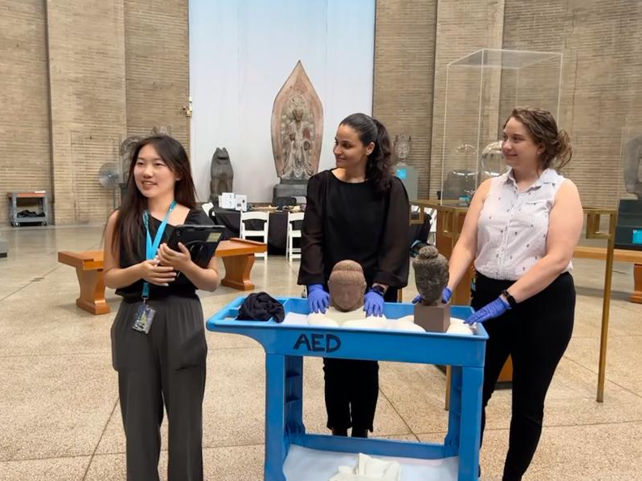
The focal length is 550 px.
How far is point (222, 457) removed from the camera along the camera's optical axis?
2.81 meters

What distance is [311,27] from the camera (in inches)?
568

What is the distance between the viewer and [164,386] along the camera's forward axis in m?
2.04

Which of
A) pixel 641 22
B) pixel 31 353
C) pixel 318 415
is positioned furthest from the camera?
pixel 641 22

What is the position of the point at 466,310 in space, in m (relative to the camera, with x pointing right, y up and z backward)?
(0.60, -0.29, -2.25)

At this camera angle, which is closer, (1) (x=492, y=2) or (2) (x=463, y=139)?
(2) (x=463, y=139)

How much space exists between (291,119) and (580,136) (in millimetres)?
6905

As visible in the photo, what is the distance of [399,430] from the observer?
3.17 metres

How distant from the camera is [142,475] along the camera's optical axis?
2027 millimetres

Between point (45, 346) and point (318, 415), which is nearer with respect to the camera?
point (318, 415)

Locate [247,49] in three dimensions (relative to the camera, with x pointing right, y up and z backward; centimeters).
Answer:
(-190, 495, -1417)

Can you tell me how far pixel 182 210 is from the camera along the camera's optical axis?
2.06 meters

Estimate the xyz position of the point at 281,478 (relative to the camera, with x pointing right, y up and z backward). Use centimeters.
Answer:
(-14, -86, -199)

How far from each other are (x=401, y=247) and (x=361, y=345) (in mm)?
665

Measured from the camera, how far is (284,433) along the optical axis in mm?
2265

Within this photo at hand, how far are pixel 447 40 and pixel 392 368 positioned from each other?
12021mm

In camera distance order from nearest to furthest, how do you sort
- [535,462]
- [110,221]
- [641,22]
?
[110,221] → [535,462] → [641,22]

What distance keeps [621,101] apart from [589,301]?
310 inches

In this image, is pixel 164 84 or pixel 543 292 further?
pixel 164 84

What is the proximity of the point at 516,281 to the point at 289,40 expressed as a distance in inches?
530

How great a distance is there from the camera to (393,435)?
310 centimetres

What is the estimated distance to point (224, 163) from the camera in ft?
45.0

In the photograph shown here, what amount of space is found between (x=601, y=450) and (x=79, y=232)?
11.4 meters
